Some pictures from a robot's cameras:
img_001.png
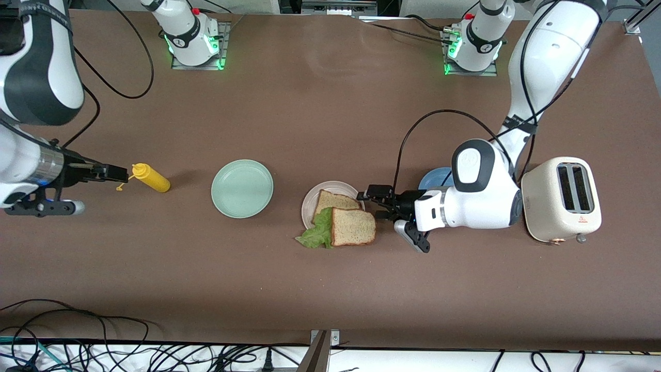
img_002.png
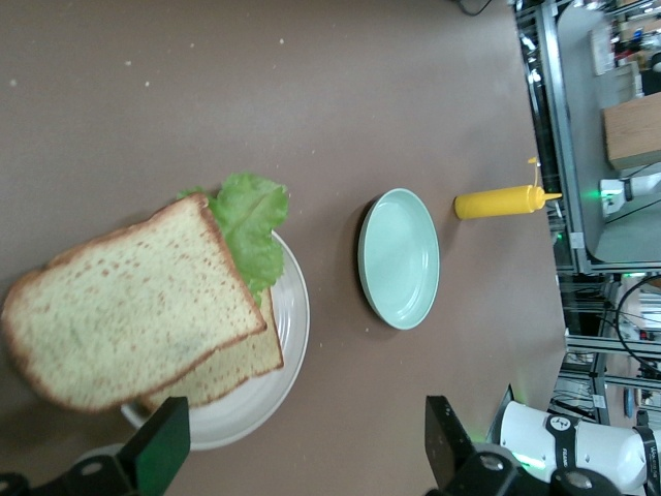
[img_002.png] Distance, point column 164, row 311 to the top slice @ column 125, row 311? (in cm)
2.5cm.
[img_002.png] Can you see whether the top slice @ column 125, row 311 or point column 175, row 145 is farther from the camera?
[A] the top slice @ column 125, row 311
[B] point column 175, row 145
B
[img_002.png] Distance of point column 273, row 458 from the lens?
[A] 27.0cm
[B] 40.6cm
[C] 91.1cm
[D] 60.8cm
B
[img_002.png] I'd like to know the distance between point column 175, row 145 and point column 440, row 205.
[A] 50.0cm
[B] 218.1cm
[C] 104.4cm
A
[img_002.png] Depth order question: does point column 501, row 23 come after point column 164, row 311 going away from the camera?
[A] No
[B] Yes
B
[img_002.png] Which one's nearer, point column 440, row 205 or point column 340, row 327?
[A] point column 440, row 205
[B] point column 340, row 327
B
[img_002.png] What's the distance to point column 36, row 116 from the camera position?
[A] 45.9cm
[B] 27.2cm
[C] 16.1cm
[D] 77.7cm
B
